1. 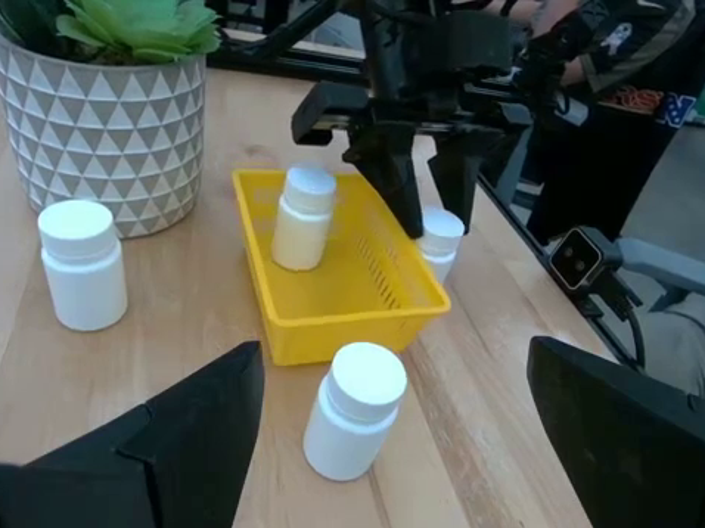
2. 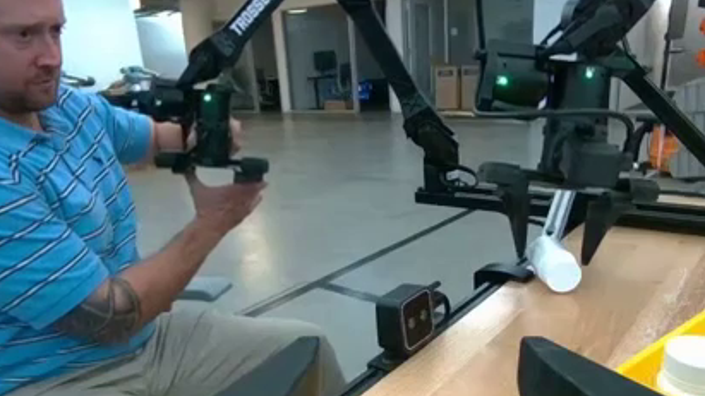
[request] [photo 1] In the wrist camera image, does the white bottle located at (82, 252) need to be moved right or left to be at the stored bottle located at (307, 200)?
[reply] right
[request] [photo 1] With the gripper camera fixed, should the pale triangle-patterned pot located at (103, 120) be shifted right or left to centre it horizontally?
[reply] right
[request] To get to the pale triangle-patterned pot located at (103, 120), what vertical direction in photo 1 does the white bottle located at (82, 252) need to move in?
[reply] up
